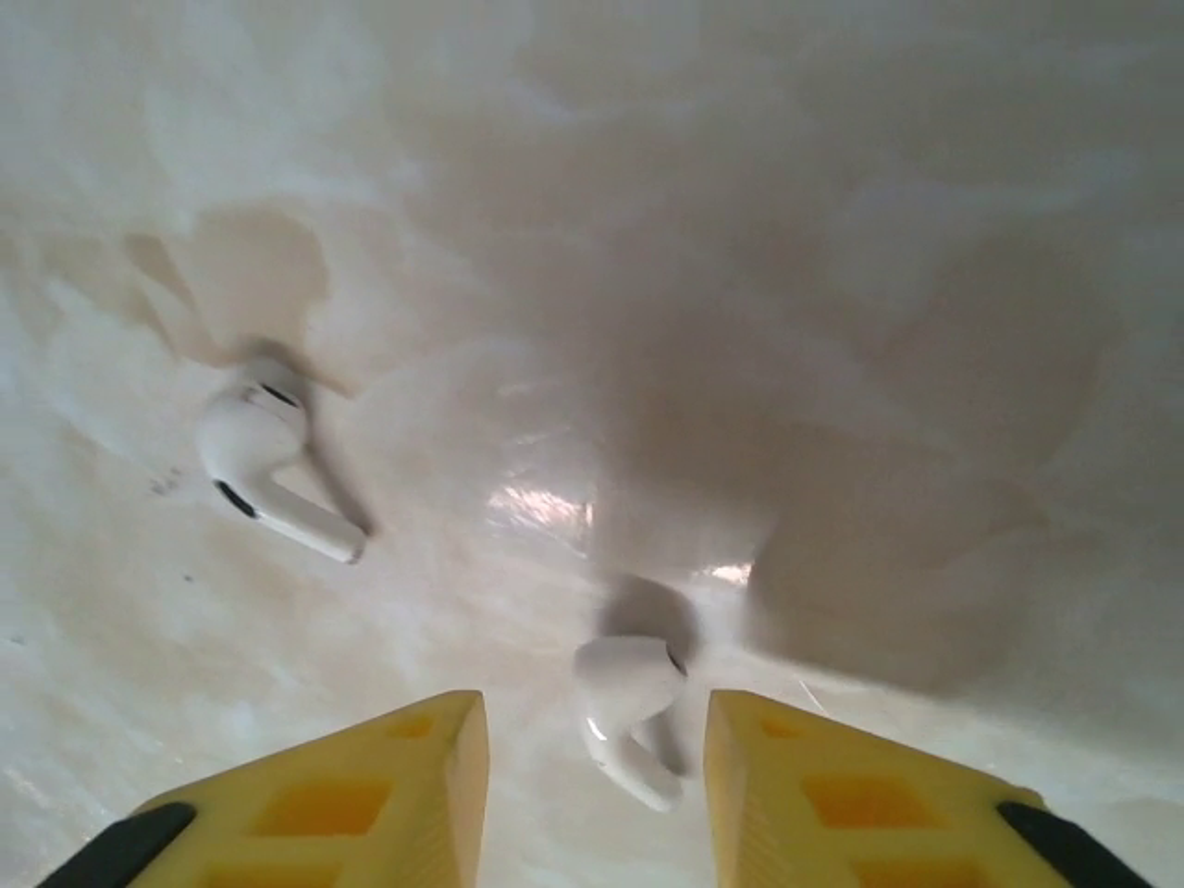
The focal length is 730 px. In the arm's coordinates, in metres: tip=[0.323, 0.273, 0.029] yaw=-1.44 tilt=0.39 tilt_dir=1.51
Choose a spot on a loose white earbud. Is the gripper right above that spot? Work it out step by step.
Loose white earbud: at (628, 711)
Going straight down, the gripper lands at: (620, 684)
Offset right in the picture ≈ 0.000 m
Offset up in the picture ≈ -0.004 m
Picture right, in the arm's axes = (cos(yaw), sin(yaw)) = (cos(-1.44), sin(-1.44)) = (0.130, -0.991)
Picture up, in the arm's axes = (-sin(yaw), cos(yaw)) = (0.991, 0.130)
Move = offset right × picture right + offset up × picture up = 0.000 × (0.130, -0.991) + (-0.004) × (0.991, 0.130) = (-0.004, -0.001) m
New position = tip + move = (0.323, 0.273) + (-0.004, -0.001) = (0.319, 0.272) m
Distance to move = √((-0.004)² + (-0.001)²) = 0.004 m
Lined up (within 0.02 m)? 0.004 < 0.02, so yes
